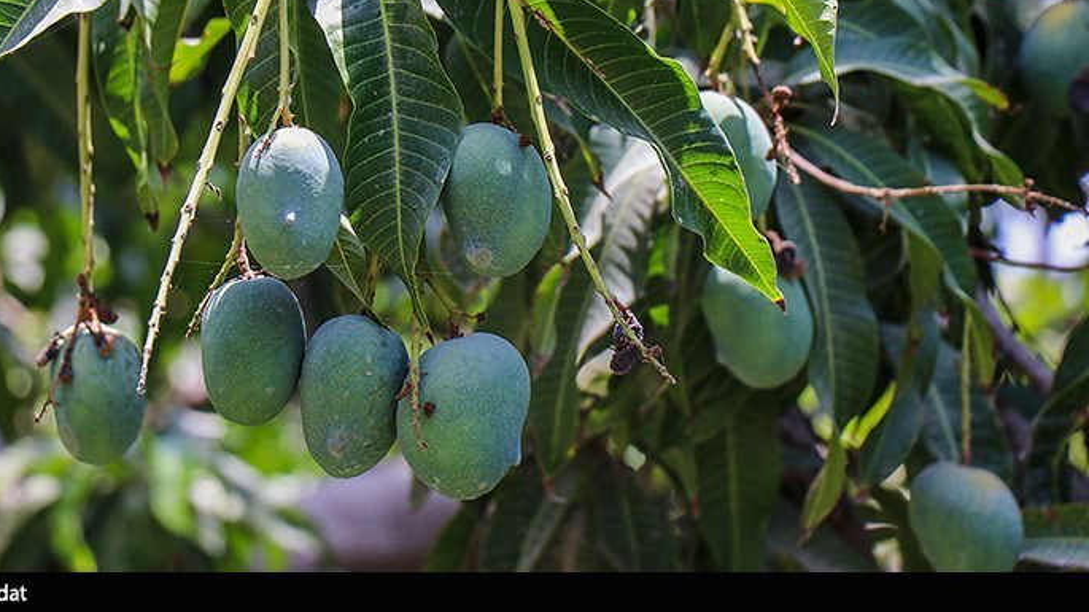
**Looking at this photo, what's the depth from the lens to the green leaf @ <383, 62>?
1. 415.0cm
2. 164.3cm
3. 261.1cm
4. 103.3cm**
4. 103.3cm

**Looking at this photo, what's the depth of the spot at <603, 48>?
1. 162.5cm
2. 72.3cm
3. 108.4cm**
3. 108.4cm

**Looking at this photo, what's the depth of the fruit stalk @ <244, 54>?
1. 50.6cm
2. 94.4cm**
2. 94.4cm

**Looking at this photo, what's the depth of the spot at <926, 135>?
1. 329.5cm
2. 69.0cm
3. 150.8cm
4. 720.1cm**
3. 150.8cm

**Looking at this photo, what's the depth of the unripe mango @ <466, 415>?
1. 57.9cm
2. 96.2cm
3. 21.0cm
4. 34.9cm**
2. 96.2cm

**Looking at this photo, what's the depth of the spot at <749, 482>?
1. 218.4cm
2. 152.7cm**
2. 152.7cm

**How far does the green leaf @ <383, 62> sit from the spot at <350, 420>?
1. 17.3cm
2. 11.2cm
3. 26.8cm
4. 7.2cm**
1. 17.3cm

